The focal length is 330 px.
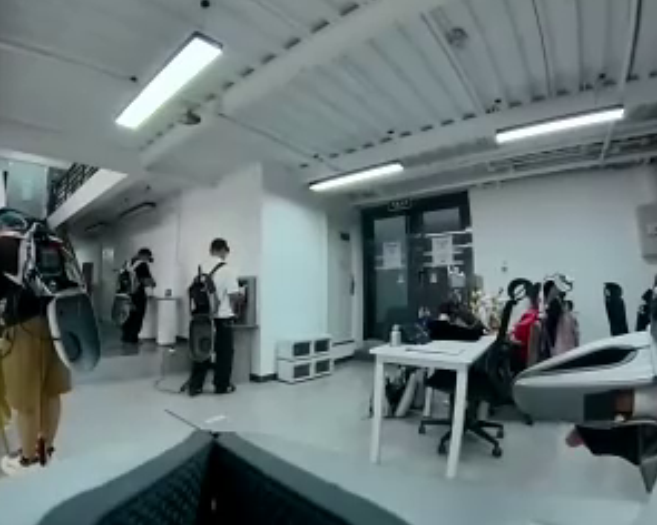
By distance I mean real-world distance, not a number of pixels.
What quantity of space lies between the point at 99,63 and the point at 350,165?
3.140m

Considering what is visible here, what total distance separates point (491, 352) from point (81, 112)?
13.573 feet

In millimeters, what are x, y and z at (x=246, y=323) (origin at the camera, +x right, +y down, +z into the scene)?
(-985, 763, 4040)

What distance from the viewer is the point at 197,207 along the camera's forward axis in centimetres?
473.0

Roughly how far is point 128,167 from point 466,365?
3.959m

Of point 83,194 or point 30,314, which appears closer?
point 30,314

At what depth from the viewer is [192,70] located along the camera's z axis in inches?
69.74

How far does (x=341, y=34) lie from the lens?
6.710ft

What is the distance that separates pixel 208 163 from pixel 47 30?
272.4cm

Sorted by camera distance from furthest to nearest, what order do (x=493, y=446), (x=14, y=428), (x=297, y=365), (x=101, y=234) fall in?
1. (x=101, y=234)
2. (x=297, y=365)
3. (x=493, y=446)
4. (x=14, y=428)

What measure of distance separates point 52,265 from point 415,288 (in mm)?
5204

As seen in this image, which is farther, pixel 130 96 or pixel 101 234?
pixel 101 234

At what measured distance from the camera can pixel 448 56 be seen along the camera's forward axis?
2.534 m

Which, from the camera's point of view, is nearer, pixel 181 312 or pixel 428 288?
pixel 181 312

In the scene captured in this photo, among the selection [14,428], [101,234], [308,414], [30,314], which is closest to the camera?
[30,314]

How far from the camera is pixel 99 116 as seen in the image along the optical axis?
266.6 cm

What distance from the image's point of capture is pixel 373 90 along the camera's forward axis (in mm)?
2995

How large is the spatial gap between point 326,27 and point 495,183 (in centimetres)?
399.5

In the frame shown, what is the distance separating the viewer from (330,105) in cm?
320.9

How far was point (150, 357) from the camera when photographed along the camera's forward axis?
359.5 cm

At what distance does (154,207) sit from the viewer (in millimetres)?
5240

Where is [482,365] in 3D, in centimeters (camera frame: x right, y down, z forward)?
(116.6, 74.1, 252.9)

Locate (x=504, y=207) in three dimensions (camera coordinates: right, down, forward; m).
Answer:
(2.632, -0.789, 5.112)
